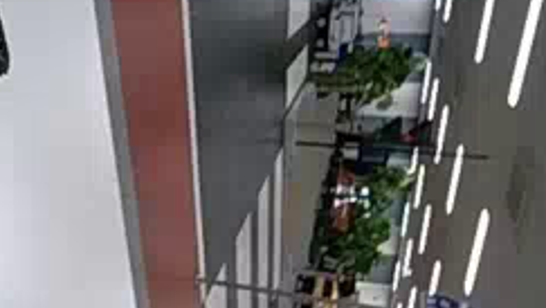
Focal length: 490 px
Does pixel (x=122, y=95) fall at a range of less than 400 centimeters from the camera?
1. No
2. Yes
2

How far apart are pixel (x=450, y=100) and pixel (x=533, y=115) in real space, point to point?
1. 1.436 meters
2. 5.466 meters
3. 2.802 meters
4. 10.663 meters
2

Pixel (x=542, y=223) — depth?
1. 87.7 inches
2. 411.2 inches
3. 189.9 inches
3

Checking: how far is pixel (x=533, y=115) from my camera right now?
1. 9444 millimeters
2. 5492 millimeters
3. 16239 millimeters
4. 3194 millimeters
2

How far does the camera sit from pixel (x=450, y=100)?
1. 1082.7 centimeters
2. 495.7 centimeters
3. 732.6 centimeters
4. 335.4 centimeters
1

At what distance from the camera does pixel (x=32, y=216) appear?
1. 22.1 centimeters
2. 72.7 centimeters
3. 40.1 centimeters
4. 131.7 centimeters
3

